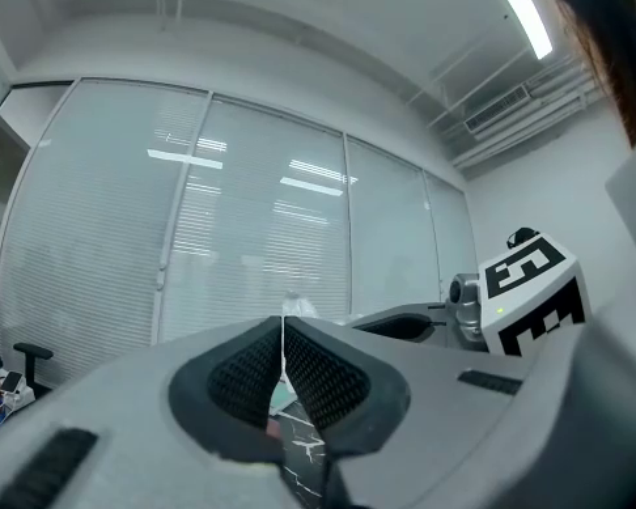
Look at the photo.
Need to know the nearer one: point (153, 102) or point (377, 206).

point (153, 102)

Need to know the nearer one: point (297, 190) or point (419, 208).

point (297, 190)

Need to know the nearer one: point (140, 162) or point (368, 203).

point (140, 162)

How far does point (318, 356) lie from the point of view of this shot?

3.3 inches

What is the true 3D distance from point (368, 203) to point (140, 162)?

60.0 inches

